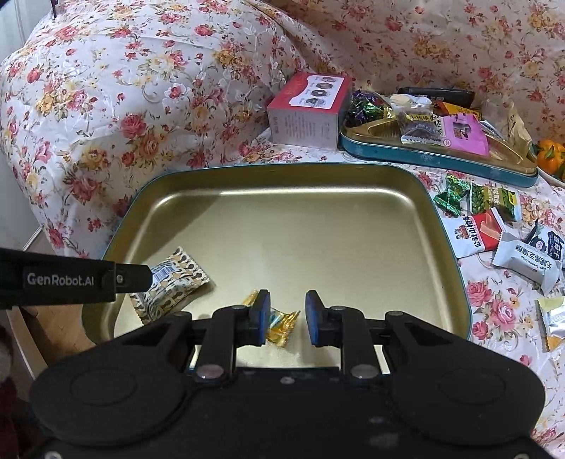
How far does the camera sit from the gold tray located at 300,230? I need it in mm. about 254 mm
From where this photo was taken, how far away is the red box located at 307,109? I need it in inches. about 12.5 in
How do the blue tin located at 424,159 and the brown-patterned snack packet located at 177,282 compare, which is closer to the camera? the brown-patterned snack packet
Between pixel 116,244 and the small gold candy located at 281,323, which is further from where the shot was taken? pixel 116,244
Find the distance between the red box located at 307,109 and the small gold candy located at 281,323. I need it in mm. about 266 mm
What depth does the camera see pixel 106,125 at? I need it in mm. about 197 mm
